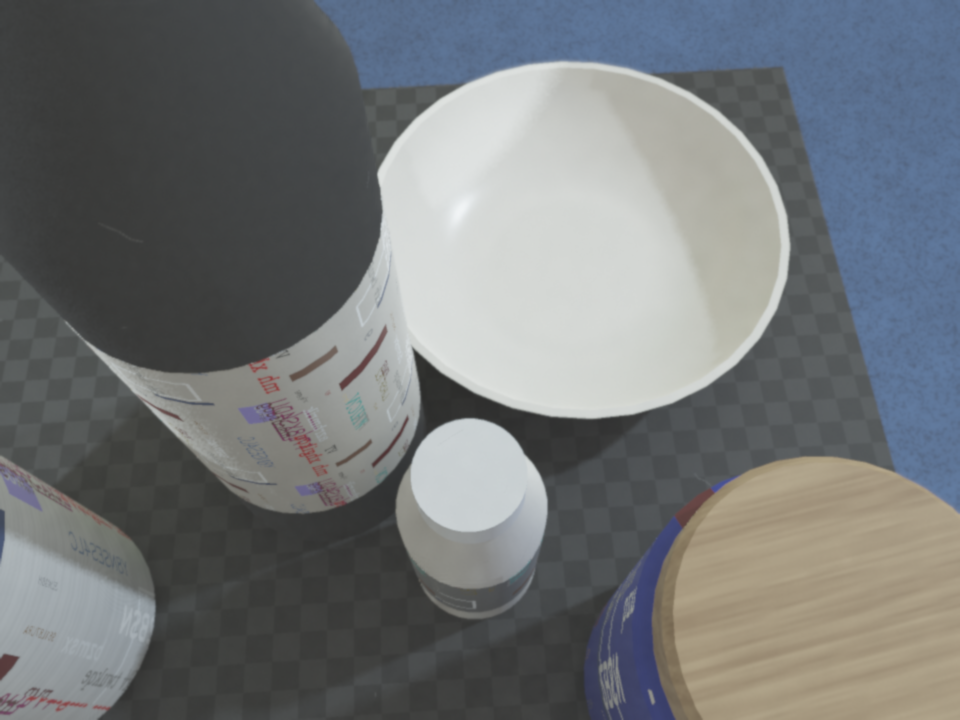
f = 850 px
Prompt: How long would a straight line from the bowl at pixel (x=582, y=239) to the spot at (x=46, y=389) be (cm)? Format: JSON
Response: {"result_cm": 22.6}

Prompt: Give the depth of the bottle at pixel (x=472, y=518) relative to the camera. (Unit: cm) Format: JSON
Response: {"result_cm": 21.2}

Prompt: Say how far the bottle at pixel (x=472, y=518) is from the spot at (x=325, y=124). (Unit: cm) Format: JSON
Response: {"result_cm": 10.7}

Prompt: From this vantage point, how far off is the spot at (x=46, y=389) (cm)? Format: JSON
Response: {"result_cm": 33.7}

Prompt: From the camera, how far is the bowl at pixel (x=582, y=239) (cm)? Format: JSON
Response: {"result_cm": 35.9}

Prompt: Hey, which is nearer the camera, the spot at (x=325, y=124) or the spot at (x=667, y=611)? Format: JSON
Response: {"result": "spot at (x=325, y=124)"}

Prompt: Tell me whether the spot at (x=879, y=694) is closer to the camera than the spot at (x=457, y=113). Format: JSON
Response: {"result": true}

